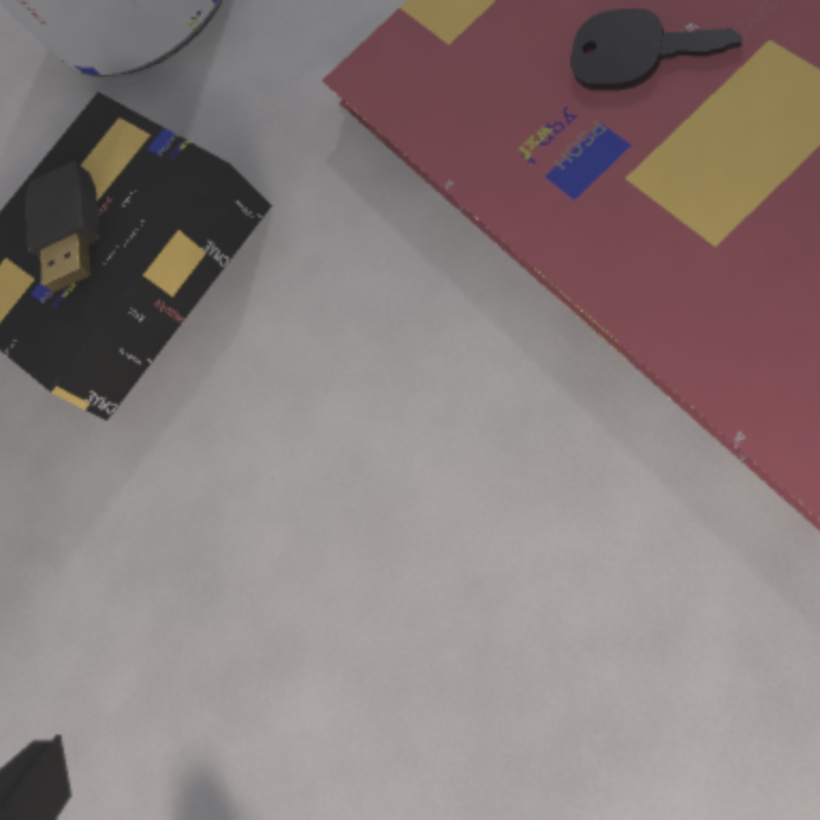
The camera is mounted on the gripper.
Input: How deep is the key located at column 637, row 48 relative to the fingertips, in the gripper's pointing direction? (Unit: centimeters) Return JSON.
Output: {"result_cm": 16.8}
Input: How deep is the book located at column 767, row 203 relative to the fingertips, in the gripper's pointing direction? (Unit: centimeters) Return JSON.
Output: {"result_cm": 13.1}
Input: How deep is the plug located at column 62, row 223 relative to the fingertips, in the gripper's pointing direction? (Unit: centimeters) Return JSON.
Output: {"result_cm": 17.3}
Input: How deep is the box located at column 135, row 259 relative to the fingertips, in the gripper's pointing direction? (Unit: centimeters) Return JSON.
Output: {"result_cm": 16.7}
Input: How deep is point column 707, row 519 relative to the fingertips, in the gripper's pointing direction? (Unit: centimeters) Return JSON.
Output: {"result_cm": 9.9}
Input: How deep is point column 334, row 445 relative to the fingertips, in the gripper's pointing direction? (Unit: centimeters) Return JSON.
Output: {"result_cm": 13.8}
